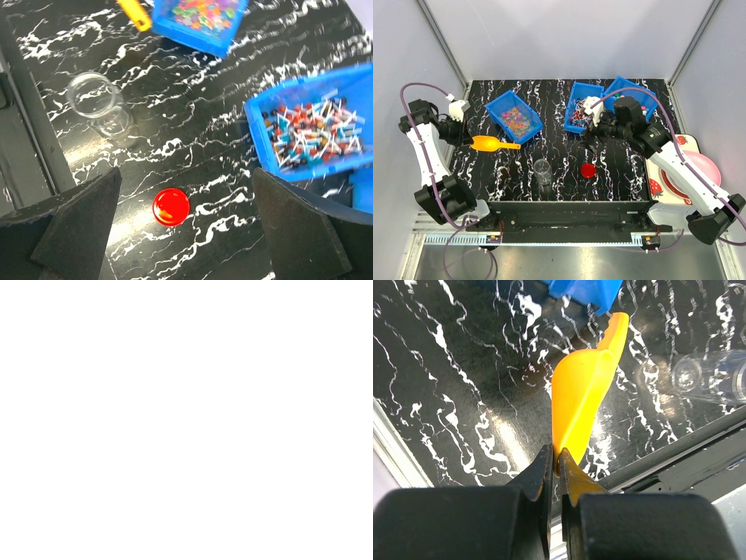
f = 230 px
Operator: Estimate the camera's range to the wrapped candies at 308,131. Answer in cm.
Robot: around 44 cm
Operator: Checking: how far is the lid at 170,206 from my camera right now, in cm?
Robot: around 40 cm
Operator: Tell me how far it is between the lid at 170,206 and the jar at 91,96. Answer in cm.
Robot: around 22 cm
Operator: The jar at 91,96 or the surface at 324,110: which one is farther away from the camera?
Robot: the surface at 324,110
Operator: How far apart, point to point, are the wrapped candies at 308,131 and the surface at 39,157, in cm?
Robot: around 50 cm
